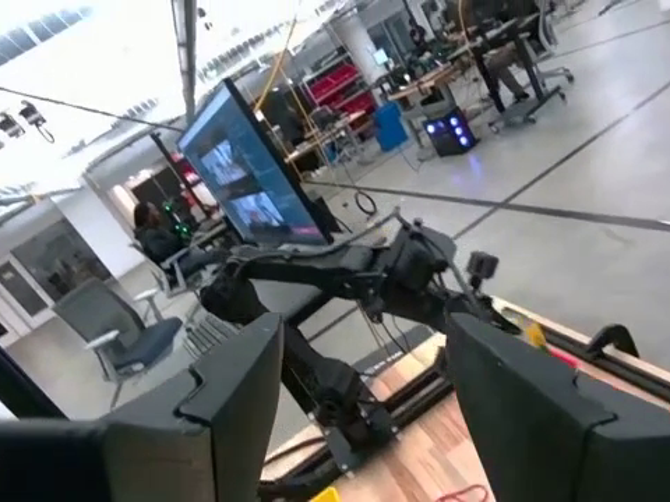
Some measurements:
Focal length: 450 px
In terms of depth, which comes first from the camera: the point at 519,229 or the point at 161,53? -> the point at 519,229
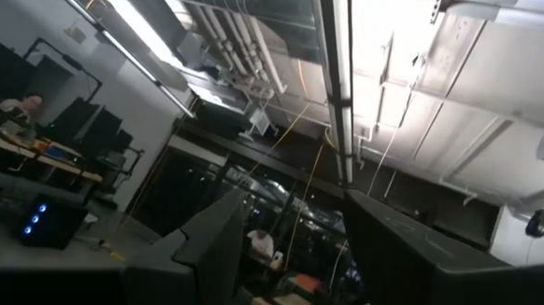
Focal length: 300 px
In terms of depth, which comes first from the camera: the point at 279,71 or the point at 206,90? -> the point at 279,71
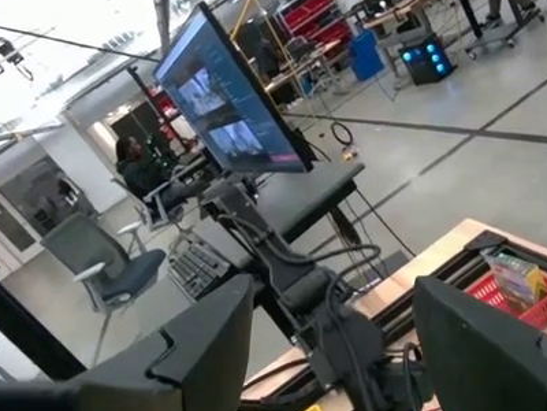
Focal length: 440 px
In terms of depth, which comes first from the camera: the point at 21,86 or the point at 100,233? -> the point at 100,233
